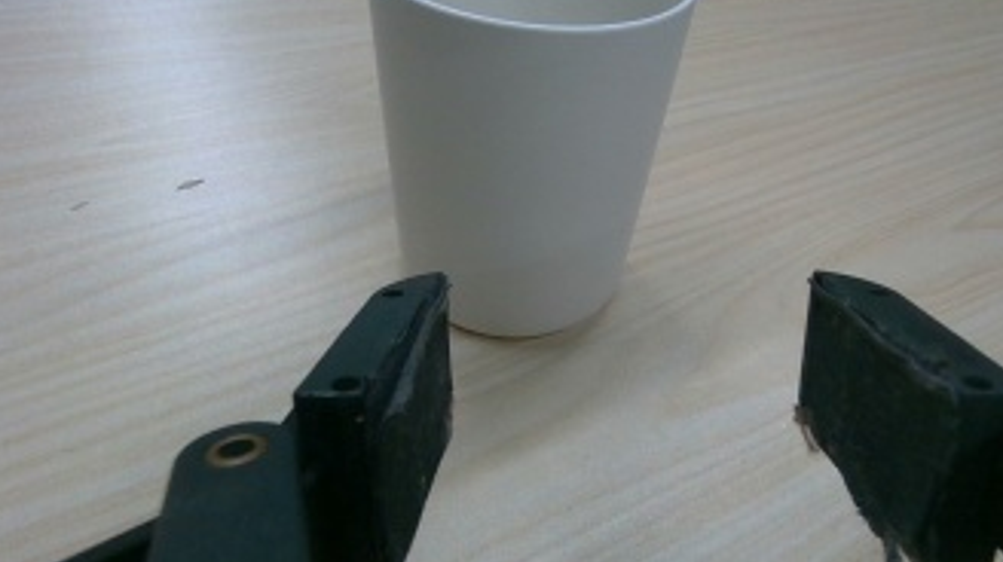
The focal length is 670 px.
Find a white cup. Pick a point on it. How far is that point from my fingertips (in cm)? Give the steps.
Where the fingertips would meet: at (631, 316), depth ≈ 11.4 cm
White cup: at (533, 1), depth ≈ 18.7 cm
Ahead = object depth - fingertip depth = 18.7 - 11.4 = 7.3 cm
Right of the fingertips ≈ -2.1 cm
Down from the fingertips ≈ -8.4 cm
Total distance = √(ahead² + right² + down²) = √(7.3² + (-2.1)² + (-8.4)²) = 11.3 cm
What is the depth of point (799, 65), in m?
0.35
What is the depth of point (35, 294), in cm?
18.9
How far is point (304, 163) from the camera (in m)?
0.24
